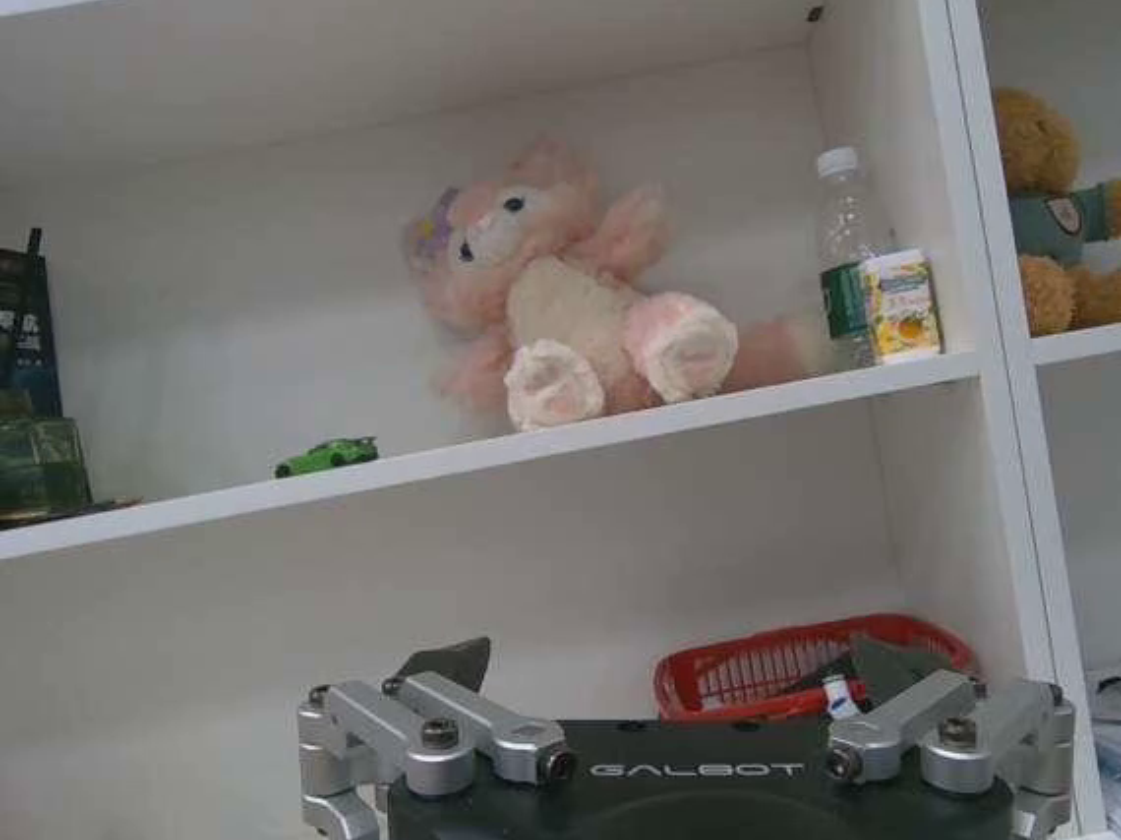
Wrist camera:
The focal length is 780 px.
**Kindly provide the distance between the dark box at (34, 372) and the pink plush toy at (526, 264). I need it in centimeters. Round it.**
I'd say 48 centimeters.

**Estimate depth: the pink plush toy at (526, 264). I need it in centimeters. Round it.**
The pink plush toy at (526, 264) sits about 64 centimeters away.

